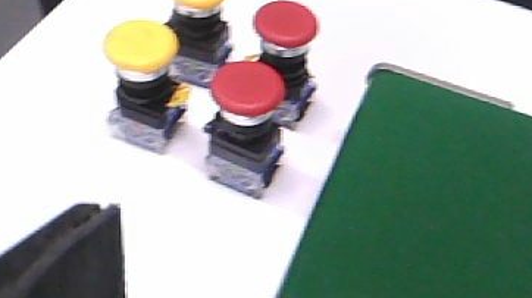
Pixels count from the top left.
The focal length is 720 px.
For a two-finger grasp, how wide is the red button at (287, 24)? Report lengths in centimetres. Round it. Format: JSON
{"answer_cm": 4}
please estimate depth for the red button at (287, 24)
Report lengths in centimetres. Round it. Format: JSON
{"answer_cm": 41}
